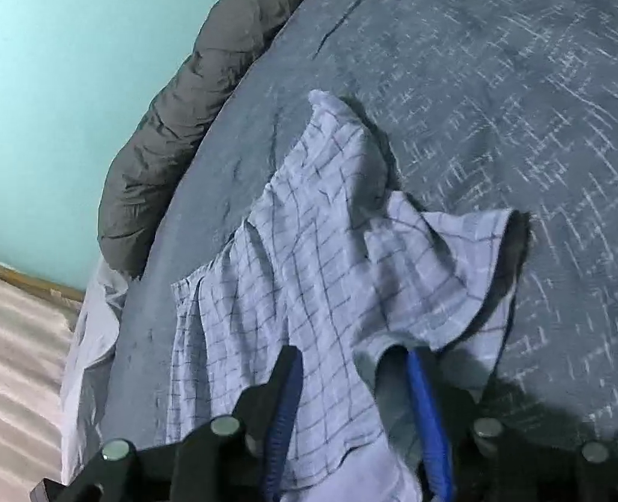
(1) How far apart are pixel (605,349) and pixel (143,481) in real space, point to point in mm? Just the number.
Solution: 122
(2) Estimate the camera's range to pixel (283,147). Answer in mm. Just the number.
Solution: 358
(3) Checking: how far is pixel (143,481) from my camera right now in mm? Just the number.
Solution: 65
(4) which of pixel (256,104) and pixel (282,262) does the camera see from farther away
Solution: pixel (256,104)
(5) Tell me the distance between the camera and pixel (44,293). Answer in mm. Just the number.
Solution: 1715
(6) Work out how far pixel (605,349) is from the camera's viewpoint. Answer in mm. Just the number.
Solution: 74
